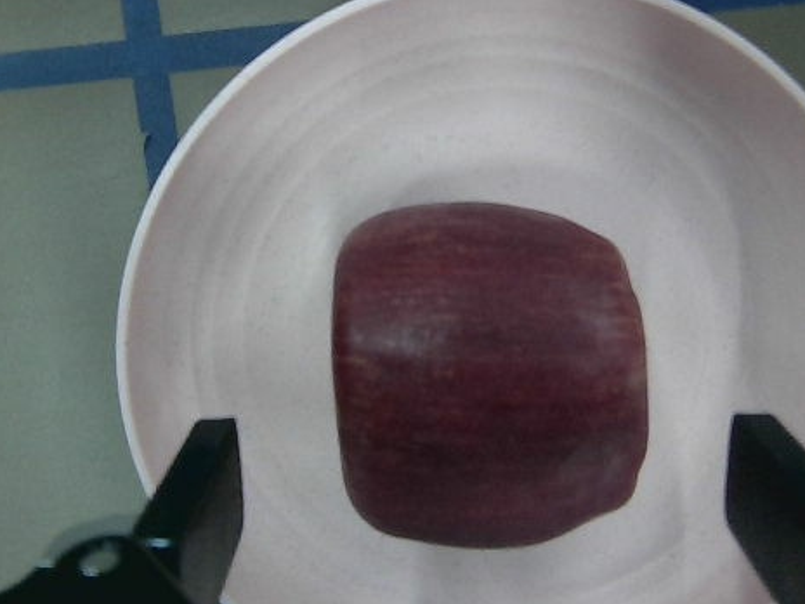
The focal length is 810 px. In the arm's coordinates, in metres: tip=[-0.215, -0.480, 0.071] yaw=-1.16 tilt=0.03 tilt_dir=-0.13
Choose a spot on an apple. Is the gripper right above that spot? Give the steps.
Apple: pixel (491, 386)
Spot straight below the gripper: (482, 440)
Gap right in the picture ~ 0.001 m
Gap up in the picture ~ 0.014 m
Picture right, in the arm's axes = (cos(yaw), sin(yaw)) = (cos(-1.16), sin(-1.16)) = (0.399, -0.917)
Picture up, in the arm's axes = (-sin(yaw), cos(yaw)) = (0.917, 0.399)
Move = gap right * picture right + gap up * picture up = 0.001 * (0.399, -0.917) + 0.014 * (0.917, 0.399) = (0.013, 0.005) m
Goal = tip + move = (-0.215, -0.480) + (0.013, 0.005) = (-0.202, -0.475) m
Distance to move = sqrt(0.013**2 + 0.005**2) = 0.014 m
Lined up (within 0.02 m)? 0.014 < 0.02, so yes
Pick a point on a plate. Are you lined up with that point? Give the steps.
Plate: pixel (580, 98)
Spot straight below the gripper: (482, 440)
Gap right in the picture ~ 0.030 m
Gap up in the picture ~ 0.066 m
Picture right, in the arm's axes = (cos(yaw), sin(yaw)) = (cos(-1.16), sin(-1.16)) = (0.399, -0.917)
Picture up, in the arm's axes = (-sin(yaw), cos(yaw)) = (0.917, 0.399)
Move = gap right * picture right + gap up * picture up = 0.030 * (0.399, -0.917) + 0.066 * (0.917, 0.399) = (0.072, -0.001) m
Goal = tip + move = (-0.215, -0.480) + (0.072, -0.001) = (-0.143, -0.481) m
Distance to move = sqrt(0.072**2 + (-0.001)**2) = 0.072 m
Lined up (within 0.02 m)? 0.072 >= 0.02, so no
